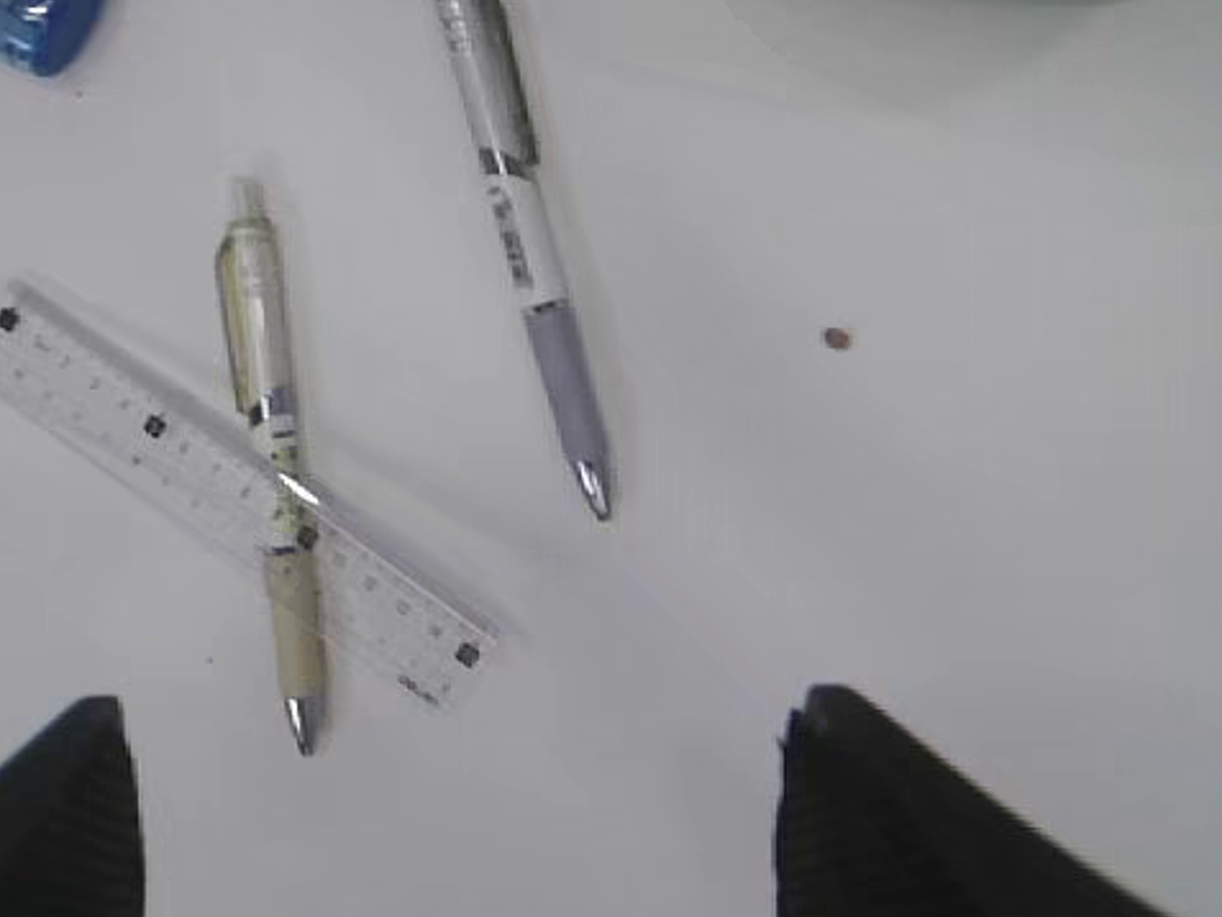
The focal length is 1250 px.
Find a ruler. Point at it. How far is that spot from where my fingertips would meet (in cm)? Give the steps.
Where the fingertips would meet: at (451, 727), depth: about 12.1 cm
Ruler: at (183, 454), depth: about 32.7 cm
Forward = object depth - fingertip depth = 32.7 - 12.1 = 20.6 cm
Right of the fingertips: about -7.2 cm
Down from the fingertips: about -2.8 cm
Total distance = sqrt(forward^2 + right^2 + down^2) = sqrt(20.6^2 + (-7.2)^2 + (-2.8)^2) = 22.0 cm
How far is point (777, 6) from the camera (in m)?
0.30
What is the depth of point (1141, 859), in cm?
31.0
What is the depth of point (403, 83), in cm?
31.8
